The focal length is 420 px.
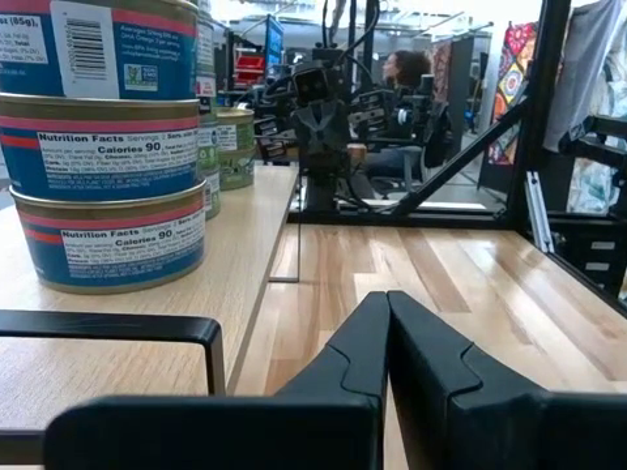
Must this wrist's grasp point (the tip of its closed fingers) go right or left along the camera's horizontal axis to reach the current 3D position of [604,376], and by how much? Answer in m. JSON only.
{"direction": "right", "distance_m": 0.250}

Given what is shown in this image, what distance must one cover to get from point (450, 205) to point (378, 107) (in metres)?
0.333

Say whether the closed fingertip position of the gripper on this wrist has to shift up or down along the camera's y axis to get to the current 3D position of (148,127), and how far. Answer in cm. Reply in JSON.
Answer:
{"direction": "up", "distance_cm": 6.4}

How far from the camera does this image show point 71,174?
0.174m

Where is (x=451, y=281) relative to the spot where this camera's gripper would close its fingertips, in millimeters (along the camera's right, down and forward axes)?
(167, 43, 449)

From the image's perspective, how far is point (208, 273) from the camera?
0.222 m

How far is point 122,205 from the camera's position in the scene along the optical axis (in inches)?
7.14

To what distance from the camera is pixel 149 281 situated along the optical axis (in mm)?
200

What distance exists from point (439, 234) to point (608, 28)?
3.302 metres

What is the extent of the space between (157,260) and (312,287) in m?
0.346

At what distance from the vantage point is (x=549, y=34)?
65.3cm

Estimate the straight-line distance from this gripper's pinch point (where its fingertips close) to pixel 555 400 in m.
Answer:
0.074

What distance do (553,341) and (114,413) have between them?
1.574 ft

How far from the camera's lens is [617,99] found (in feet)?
9.050

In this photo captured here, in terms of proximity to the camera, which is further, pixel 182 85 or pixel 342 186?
pixel 342 186

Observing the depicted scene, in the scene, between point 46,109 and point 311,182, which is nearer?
point 46,109

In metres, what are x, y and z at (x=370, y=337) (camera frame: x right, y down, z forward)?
(0.010, 0.019, 0.077)

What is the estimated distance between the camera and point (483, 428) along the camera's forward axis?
0.152 feet

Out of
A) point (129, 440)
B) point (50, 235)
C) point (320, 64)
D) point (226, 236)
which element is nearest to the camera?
point (129, 440)

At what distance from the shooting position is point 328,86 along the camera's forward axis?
568 millimetres

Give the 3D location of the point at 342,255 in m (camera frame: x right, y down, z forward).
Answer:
(0.045, 0.030, 0.637)

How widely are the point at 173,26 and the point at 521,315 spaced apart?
45.6cm

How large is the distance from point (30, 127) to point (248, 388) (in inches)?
10.22

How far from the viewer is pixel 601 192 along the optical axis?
9.310 feet

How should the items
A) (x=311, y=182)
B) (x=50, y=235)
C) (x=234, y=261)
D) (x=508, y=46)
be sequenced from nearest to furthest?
(x=50, y=235) < (x=234, y=261) < (x=311, y=182) < (x=508, y=46)

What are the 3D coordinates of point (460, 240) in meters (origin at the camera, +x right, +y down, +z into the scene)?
(0.252, 0.010, 0.704)
